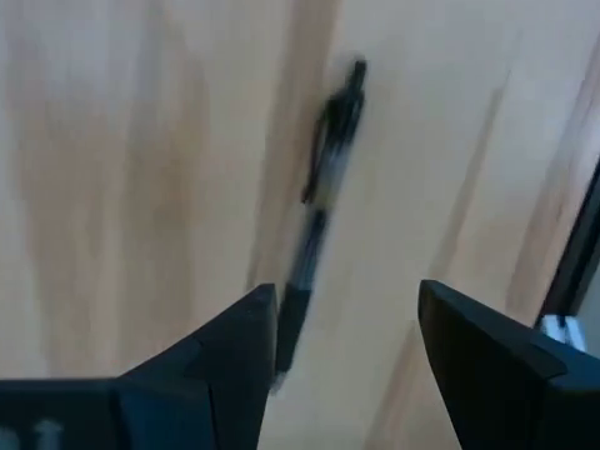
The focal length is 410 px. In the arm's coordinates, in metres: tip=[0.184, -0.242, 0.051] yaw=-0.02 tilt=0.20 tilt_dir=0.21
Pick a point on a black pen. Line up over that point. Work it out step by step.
Black pen: pixel (318, 214)
Going straight down, the gripper lands at: (306, 233)
Offset right in the image ≈ 0.005 m
Offset up in the image ≈ 0.008 m
Image right, in the arm's axes = (cos(yaw), sin(yaw)) = (cos(-0.02), sin(-0.02)) = (1.000, -0.020)
Image up, in the arm's axes = (-sin(yaw), cos(yaw)) = (0.020, 1.000)
Move = offset right × image right + offset up × image up = 0.005 × (1.000, -0.020) + 0.008 × (0.020, 1.000) = (0.005, 0.008) m
Target = tip + move = (0.184, -0.242) + (0.005, 0.008) = (0.189, -0.234) m
Distance to move = √(0.005² + 0.008²) = 0.009 m
Already lined up (within 0.02 m)? 0.009 < 0.02, so yes
